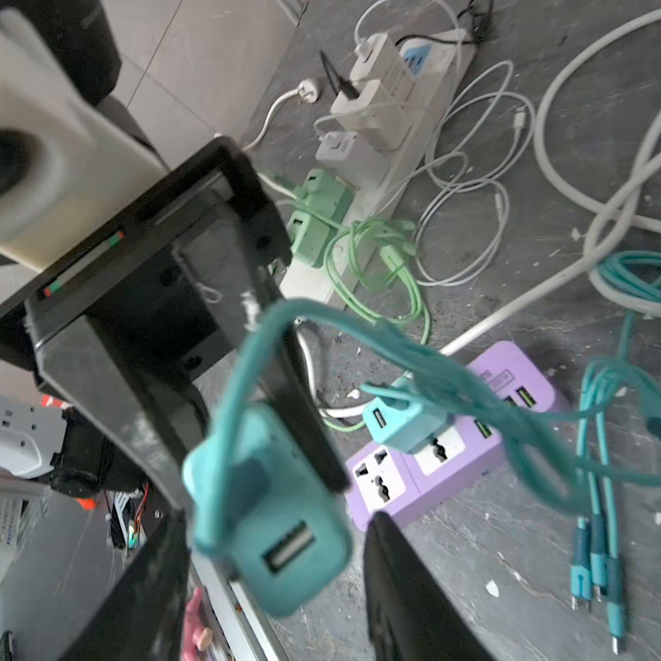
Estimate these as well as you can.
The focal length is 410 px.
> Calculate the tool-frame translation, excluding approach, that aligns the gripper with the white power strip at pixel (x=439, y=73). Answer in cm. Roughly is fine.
It's 17 cm to the right and 8 cm up.
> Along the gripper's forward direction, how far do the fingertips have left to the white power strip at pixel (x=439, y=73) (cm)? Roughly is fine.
Roughly 39 cm ahead of the tips.
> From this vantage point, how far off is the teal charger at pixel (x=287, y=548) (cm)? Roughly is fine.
Approximately 9 cm.
